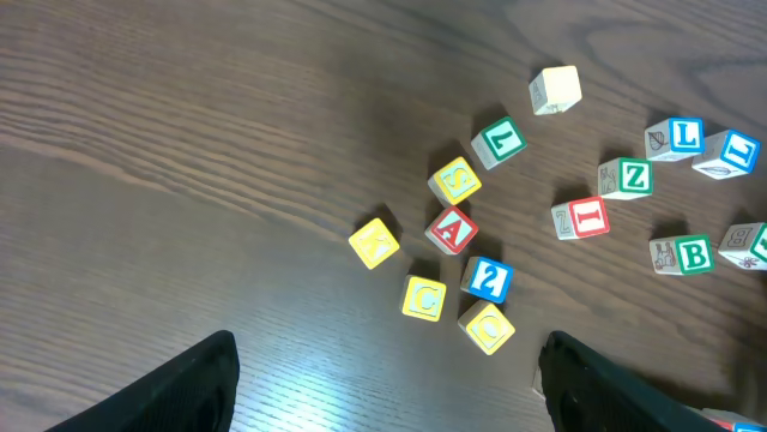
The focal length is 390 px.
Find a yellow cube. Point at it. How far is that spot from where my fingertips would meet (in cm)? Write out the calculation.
Where the fingertips would meet: at (382, 354), depth ≈ 9.5 cm
Yellow cube: at (374, 244), depth ≈ 30.6 cm
Forward = object depth - fingertip depth = 30.6 - 9.5 = 21.1 cm
Right of the fingertips ≈ -0.8 cm
Down from the fingertips ≈ -1.2 cm
Total distance = √(forward² + right² + down²) = √(21.1² + (-0.8)² + (-1.2)²) = 21.1 cm
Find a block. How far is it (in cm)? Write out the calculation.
Pixel: (555, 85)
Opposite edges: (551, 67), (559, 112)
Size in pixels = √((559 - 551)² + (112 - 67)²) = 46 px
Physical size ≈ 3.9 cm
Depth = focal length · physical size / size in pixels = 390 · 3.9 / 46 = 33.1 cm
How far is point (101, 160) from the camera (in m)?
0.330
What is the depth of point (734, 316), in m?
0.346
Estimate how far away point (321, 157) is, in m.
0.341
